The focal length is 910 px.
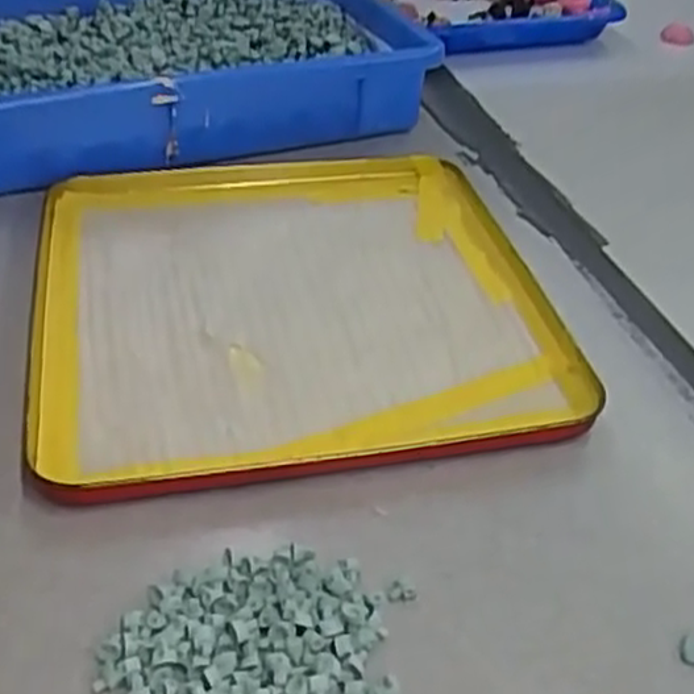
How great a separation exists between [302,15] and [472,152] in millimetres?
186

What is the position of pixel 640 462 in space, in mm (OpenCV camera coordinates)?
(123, 49, 381)

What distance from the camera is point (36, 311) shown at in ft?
1.523

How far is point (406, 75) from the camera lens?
56.7cm

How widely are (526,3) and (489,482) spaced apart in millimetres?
568

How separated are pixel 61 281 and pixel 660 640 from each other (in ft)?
1.104

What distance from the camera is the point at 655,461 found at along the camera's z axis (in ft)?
1.256

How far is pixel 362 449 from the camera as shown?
0.367m

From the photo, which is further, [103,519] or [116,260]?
[116,260]

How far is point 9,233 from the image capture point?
519 millimetres

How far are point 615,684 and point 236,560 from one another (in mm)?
136

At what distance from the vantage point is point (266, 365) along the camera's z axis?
0.424 meters

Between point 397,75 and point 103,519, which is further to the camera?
point 397,75

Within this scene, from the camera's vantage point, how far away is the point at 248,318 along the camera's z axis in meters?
0.442

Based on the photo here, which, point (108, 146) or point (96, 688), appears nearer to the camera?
point (96, 688)

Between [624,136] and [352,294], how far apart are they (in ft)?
0.799

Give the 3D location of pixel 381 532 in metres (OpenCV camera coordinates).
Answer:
(0.013, 0.070, 0.345)

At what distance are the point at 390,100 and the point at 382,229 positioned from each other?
11.4cm

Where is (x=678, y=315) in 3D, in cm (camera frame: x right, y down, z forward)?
(17.0, -1.6, 46.1)

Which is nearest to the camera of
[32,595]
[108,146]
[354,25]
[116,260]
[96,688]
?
[96,688]

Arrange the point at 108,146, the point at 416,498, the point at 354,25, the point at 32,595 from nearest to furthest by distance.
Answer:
1. the point at 32,595
2. the point at 416,498
3. the point at 108,146
4. the point at 354,25

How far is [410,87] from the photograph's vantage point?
0.577 metres

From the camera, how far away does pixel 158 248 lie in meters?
0.497
